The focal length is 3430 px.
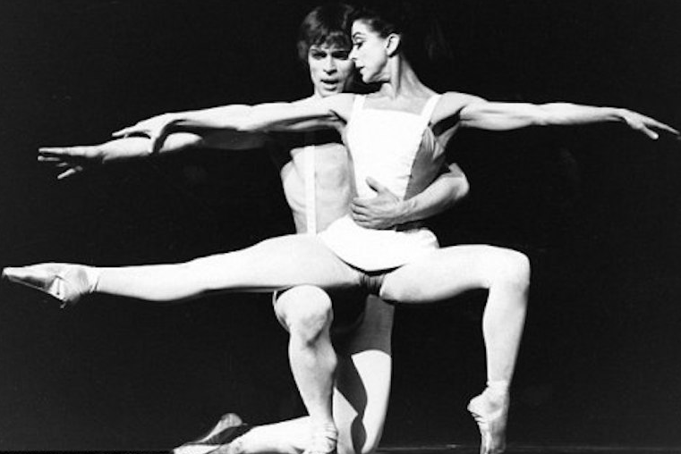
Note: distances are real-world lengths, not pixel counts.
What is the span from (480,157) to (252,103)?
722mm

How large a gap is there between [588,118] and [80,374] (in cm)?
206

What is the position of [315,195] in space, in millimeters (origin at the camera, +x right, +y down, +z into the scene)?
(-71, -90, 9719)

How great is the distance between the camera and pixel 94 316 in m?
10.7

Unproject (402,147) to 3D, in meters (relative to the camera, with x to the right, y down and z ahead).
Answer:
(0.17, -0.22, 9.44)

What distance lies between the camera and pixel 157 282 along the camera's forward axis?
932 centimetres

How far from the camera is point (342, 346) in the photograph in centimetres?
975

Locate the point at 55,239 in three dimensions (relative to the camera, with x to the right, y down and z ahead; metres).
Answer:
(-0.88, 0.04, 10.55)

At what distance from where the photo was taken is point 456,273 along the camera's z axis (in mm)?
9125

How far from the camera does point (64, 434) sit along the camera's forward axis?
10.4 metres

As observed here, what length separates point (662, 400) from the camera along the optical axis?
10508mm

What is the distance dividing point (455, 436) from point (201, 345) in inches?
32.9

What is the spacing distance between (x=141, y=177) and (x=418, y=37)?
1.22 m

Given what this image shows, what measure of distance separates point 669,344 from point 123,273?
2.02 m

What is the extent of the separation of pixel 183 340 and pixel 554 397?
1.16 meters

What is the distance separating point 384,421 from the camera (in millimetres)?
9898

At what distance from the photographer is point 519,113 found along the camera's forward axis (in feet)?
31.0

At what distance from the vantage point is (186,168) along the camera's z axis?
1062 cm
